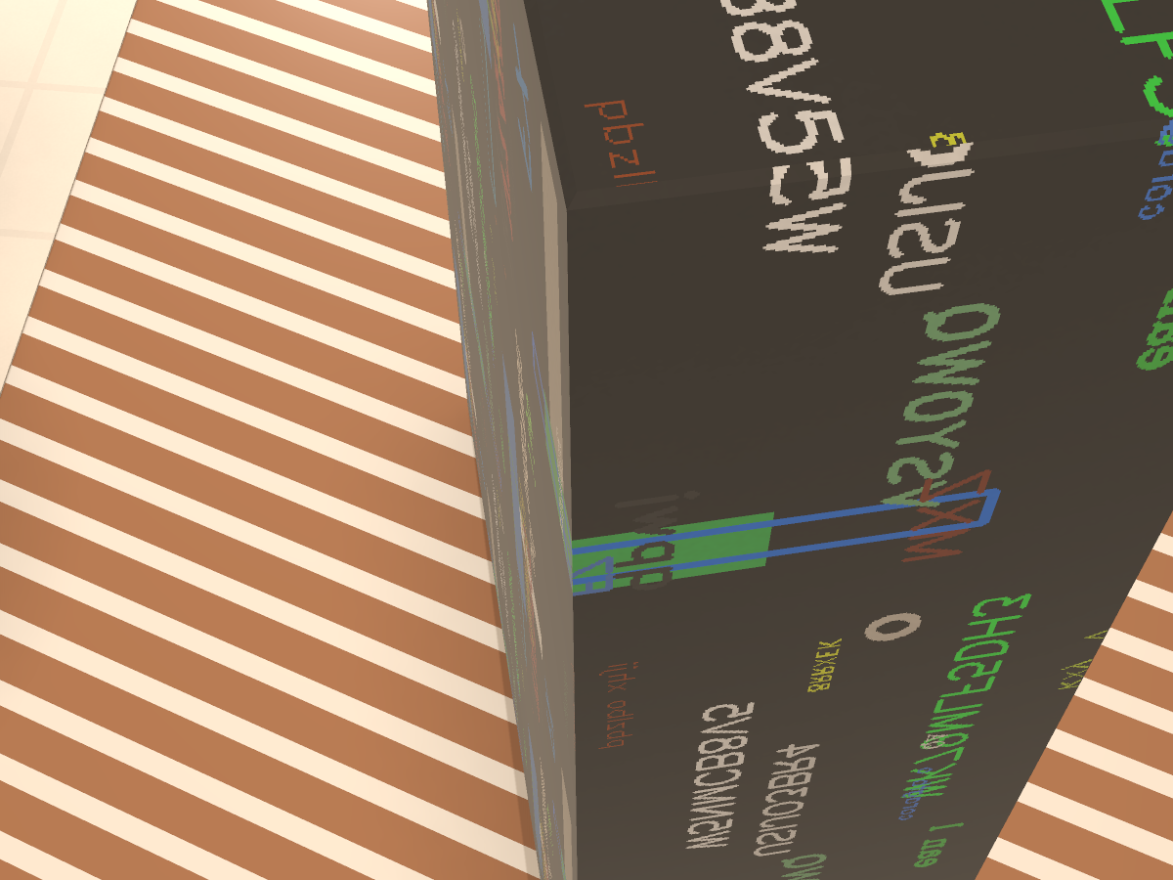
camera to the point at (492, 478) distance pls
Around 333 mm
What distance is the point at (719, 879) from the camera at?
Around 226 mm
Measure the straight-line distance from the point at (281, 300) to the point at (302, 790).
Around 138 mm
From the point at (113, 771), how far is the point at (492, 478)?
Around 125 mm
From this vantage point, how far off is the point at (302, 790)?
Around 389 mm
